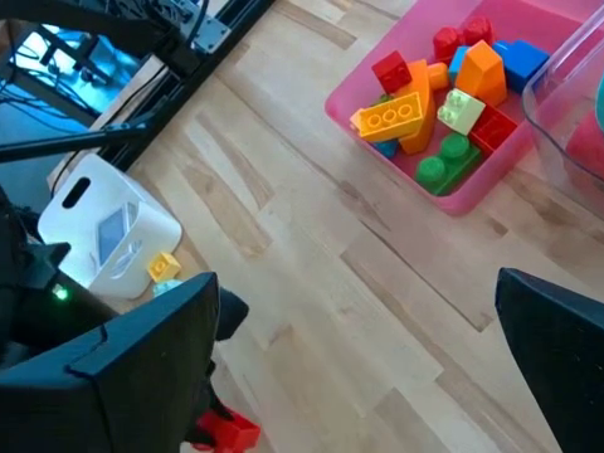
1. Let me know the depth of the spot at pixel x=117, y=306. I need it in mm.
595 millimetres
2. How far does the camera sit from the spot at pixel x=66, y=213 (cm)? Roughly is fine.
63 centimetres
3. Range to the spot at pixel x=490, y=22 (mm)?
446 millimetres
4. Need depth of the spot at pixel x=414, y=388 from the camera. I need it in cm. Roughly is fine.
36 centimetres
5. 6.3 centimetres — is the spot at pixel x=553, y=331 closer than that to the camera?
nope
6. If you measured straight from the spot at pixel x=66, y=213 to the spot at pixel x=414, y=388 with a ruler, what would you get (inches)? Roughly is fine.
22 inches
